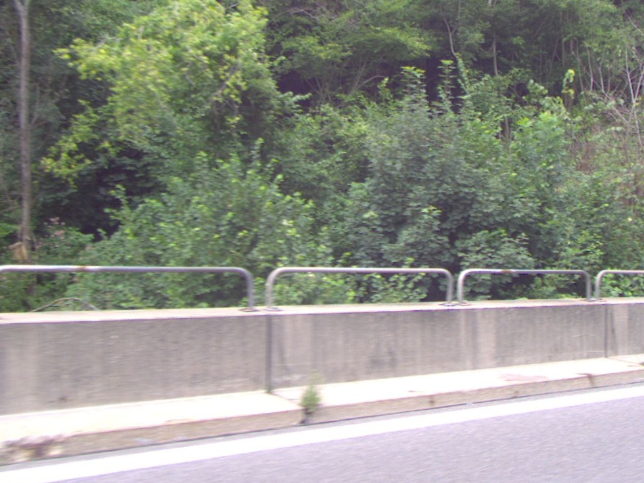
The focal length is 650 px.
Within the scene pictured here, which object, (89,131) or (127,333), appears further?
(89,131)

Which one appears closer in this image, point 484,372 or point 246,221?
point 484,372

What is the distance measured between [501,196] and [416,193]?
1.87m

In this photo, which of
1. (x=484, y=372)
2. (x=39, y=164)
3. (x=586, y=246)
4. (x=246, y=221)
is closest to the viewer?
(x=484, y=372)

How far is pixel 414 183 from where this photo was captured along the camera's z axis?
1333 centimetres

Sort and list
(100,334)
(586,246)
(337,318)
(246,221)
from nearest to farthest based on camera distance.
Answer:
(100,334), (337,318), (246,221), (586,246)

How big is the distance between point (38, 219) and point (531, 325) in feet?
41.5

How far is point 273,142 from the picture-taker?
14675 mm

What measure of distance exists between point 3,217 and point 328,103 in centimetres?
961

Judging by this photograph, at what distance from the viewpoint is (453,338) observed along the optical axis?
24.1ft

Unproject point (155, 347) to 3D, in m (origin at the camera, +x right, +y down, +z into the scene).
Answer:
(-1.43, 0.87, 5.51)

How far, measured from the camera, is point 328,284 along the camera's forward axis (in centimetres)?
1035

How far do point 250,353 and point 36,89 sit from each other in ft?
39.7

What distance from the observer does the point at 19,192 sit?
49.8 ft

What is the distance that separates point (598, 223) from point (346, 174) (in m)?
6.44

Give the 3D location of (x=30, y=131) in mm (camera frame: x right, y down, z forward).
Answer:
(-6852, -2474, 15031)

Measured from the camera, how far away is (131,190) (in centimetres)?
1701

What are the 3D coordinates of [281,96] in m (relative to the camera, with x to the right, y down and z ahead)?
(-0.87, -2.98, 13.93)

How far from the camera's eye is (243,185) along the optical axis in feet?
36.3

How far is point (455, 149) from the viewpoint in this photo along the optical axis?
45.5 ft

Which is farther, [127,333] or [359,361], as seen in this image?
[359,361]

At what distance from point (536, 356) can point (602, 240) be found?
282 inches

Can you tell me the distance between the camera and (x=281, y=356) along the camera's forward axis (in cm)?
608
